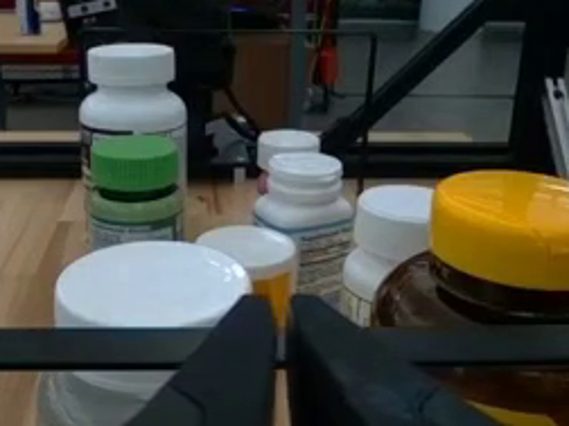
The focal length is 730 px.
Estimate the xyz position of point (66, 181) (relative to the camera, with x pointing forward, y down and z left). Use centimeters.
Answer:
(74.4, -3.3, 22.7)

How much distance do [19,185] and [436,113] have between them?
434.7 cm

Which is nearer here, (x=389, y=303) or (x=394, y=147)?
(x=389, y=303)

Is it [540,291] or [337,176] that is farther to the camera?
[337,176]

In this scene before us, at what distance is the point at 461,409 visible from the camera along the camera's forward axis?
0.236 ft

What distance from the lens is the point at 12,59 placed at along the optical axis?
209.7cm

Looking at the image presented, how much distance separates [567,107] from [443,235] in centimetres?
63.7

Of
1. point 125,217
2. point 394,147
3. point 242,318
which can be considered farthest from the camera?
point 394,147

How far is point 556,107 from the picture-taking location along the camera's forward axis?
2.506 ft

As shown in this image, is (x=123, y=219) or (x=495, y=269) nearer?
(x=495, y=269)

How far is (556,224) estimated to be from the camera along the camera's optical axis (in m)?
0.177

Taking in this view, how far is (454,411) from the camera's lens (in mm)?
71

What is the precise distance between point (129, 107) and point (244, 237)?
0.133 meters

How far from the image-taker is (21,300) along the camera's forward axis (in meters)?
0.498

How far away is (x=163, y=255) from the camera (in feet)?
0.639

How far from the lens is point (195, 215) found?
2.180 feet

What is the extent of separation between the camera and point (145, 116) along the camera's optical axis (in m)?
0.421

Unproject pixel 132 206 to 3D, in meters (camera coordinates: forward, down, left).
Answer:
(0.348, -0.003, 0.074)

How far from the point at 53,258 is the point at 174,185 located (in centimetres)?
24.4

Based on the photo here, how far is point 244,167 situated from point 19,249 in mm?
264

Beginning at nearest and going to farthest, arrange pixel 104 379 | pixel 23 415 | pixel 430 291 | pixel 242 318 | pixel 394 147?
pixel 242 318 < pixel 104 379 < pixel 430 291 < pixel 23 415 < pixel 394 147

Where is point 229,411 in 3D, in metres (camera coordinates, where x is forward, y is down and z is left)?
(0.069, 0.019, 0.005)

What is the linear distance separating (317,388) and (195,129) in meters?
0.671
